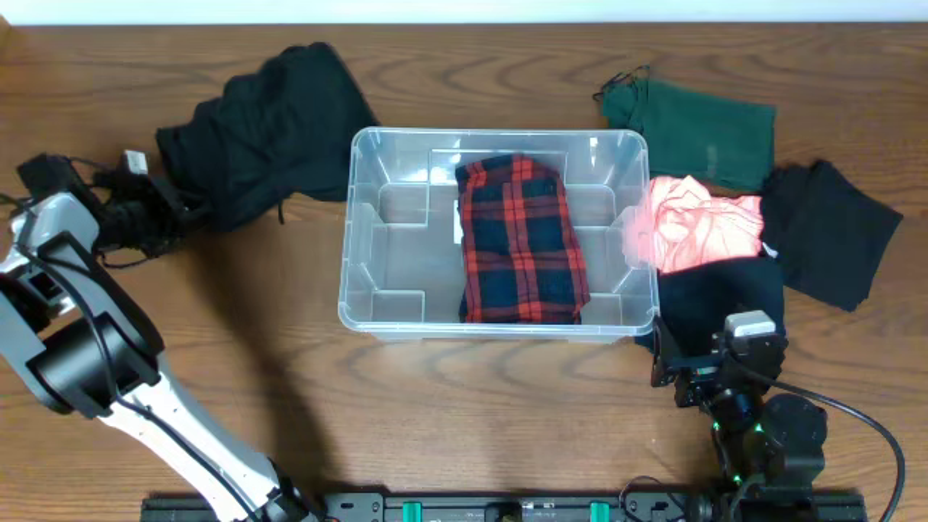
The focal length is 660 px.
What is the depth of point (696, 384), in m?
0.696
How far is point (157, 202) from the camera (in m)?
0.848
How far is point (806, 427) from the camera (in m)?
0.582
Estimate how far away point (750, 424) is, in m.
0.612
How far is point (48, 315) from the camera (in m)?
0.559
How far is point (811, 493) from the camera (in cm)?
62.5
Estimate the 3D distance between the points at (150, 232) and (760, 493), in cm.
75.5
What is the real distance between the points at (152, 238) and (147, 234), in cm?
1.5
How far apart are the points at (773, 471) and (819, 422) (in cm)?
6.0
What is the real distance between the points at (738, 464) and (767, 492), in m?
0.041
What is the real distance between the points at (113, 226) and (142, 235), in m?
0.041
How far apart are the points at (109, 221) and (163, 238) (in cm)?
10.1
